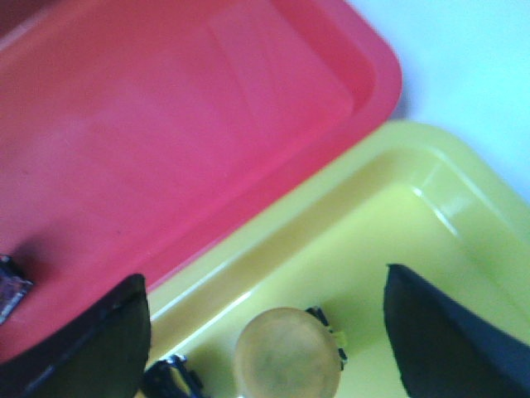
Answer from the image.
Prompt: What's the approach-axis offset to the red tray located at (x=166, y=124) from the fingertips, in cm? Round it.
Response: 17 centimeters.

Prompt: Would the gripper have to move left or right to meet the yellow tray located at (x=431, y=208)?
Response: Right.

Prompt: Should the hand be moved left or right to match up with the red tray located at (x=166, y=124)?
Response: Left.

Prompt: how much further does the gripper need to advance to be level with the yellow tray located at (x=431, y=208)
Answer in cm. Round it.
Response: 11 centimeters.

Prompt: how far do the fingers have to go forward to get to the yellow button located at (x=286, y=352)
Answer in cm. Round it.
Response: 2 centimeters.

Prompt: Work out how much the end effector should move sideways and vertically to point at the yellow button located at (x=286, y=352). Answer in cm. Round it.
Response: Right: 1 centimeter; down: 4 centimeters.

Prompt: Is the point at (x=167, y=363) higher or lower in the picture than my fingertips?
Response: In the picture, the point at (x=167, y=363) appears lower than the fingertips.

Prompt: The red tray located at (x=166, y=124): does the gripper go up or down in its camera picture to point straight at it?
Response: Up.

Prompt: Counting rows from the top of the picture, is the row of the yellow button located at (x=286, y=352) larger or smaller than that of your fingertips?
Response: The row number is larger for the yellow button located at (x=286, y=352).

